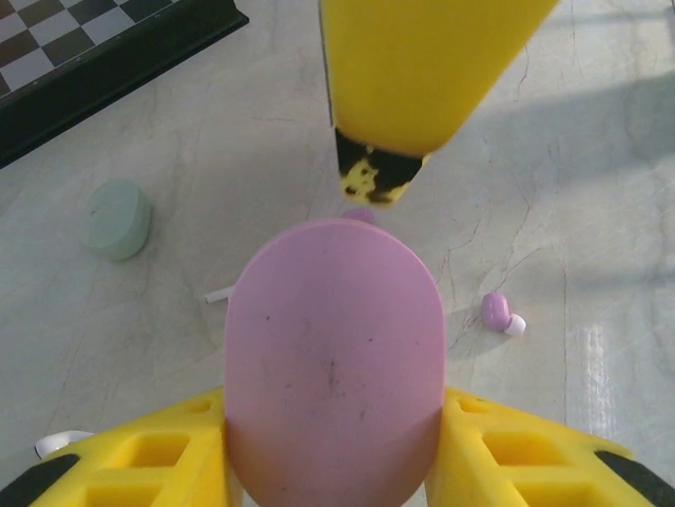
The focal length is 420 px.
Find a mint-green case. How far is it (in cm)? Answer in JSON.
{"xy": [118, 219], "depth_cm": 28.3}
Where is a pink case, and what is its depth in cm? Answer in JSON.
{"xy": [332, 359], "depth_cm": 6.7}
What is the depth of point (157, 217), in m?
0.312
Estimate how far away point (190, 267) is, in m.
0.287
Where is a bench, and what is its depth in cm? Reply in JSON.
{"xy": [591, 158], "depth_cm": 28.4}
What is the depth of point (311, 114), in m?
0.341
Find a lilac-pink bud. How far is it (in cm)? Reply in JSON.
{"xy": [496, 312], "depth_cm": 23.2}
